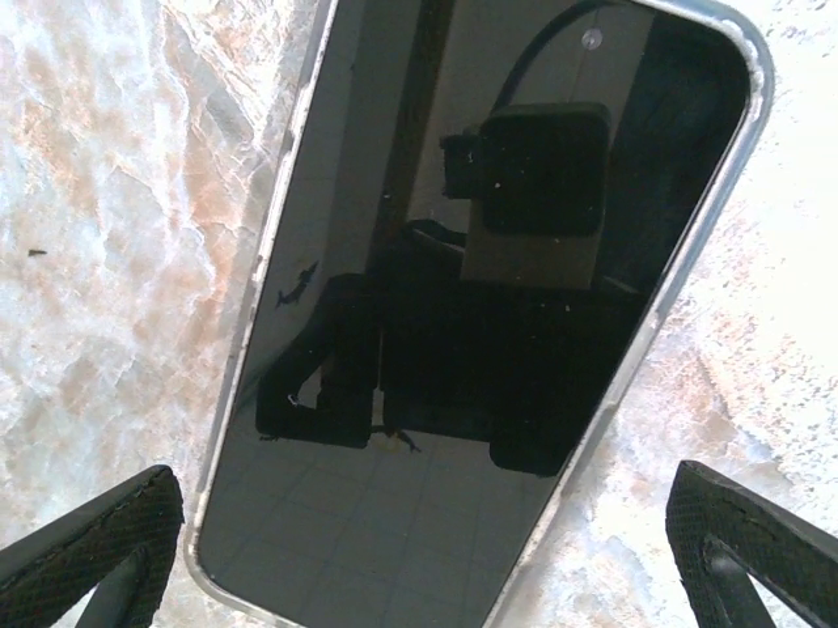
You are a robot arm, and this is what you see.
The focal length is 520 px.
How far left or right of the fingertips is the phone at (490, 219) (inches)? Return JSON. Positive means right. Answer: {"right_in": 0.5}
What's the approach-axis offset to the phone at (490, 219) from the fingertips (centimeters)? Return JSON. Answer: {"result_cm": 3.0}
